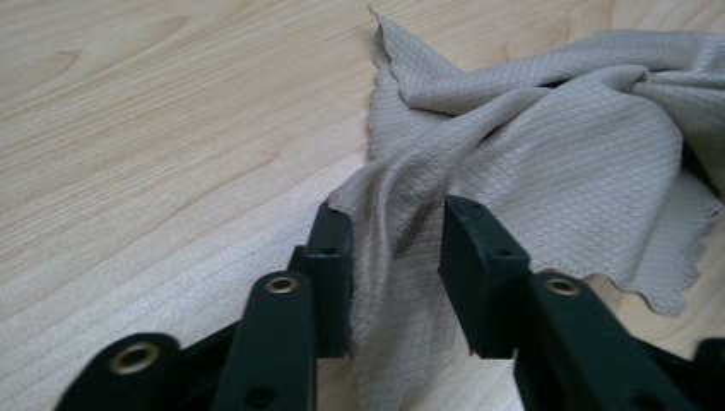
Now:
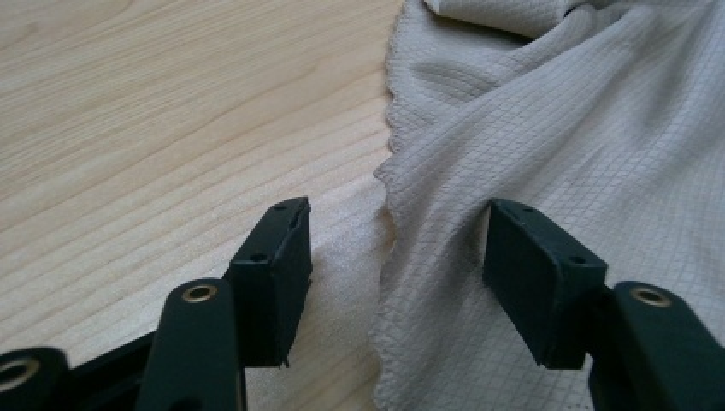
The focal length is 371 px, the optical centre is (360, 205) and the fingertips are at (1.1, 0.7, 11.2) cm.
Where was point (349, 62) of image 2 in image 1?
[314, 146]
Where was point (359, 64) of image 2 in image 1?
[323, 150]
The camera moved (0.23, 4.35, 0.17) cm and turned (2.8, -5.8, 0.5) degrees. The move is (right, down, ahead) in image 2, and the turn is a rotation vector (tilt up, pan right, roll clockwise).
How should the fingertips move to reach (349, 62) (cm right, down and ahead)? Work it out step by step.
Same point in image 1: (314, 146)
Lens distortion: small
With the camera's turn undone = (314, 146) rotated by (-2.8, 5.8, -0.5) degrees = (352, 165)
Parallax in y = 165 - 62 = 103 px
Pixels from centre = 165 - 205 = -40 px
Depth = (focal length × move down - pixels from centre × move ahead) / parallax = (371 × 4.35 - (-40) × 0.17) / 103 = (1613.85 - (-6.8)) / 103 = 1620.65 / 103 = 15.7 cm
Right of the camera = (x - centre x) × depth / focal length = (349 - 360) × 15.7 / 371 = -0.5 cm
Down from the camera = (y - centre y) × depth / focal length = (62 - 205) × 15.7 / 371 = -6.1 cm
From the fingertips = (right, down, depth) - fingertips = (-0.5, -6.1, 15.7) - (1.1, 0.7, 11.2) = (-1.6, -6.8, 4.5) cm
If I closed now, would that point be between the fingertips? no
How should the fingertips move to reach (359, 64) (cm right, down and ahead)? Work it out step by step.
Same point in image 1: (323, 150)
Lens distortion: small
With the camera's turn undone = (323, 150) rotated by (-2.8, 5.8, -0.5) degrees = (360, 169)
Parallax in y = 169 - 64 = 105 px
Pixels from centre = 169 - 205 = -36 px
Depth = (focal length × move down - pixels from centre × move ahead) / parallax = (371 × 4.35 - (-36) × 0.17) / 105 = (1613.85 - (-6.12)) / 105 = 1619.97 / 105 = 15.4 cm
Right of the camera = (x - centre x) × depth / focal length = (359 - 360) × 15.4 / 371 = 0.0 cm
Down from the camera = (y - centre y) × depth / focal length = (64 - 205) × 15.4 / 371 = -5.9 cm
From the fingertips = (right, down, depth) - fingertips = (0.0, -5.9, 15.4) - (1.1, 0.7, 11.2) = (-1.1, -6.6, 4.2) cm
If I closed now, would that point be between the fingertips? no
